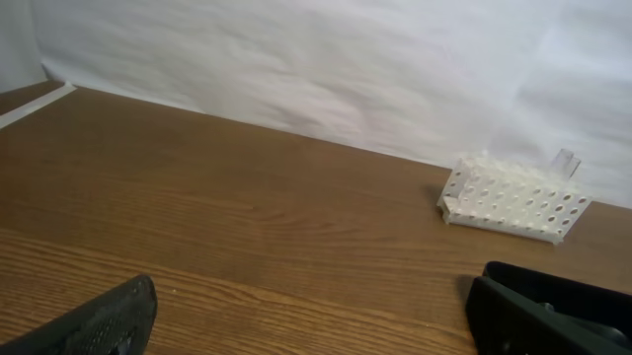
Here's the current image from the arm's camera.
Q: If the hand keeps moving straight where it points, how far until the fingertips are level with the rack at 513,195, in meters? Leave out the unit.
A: 0.330
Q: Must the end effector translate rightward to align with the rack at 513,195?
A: yep
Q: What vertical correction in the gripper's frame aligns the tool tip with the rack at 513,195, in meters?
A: down: 0.145
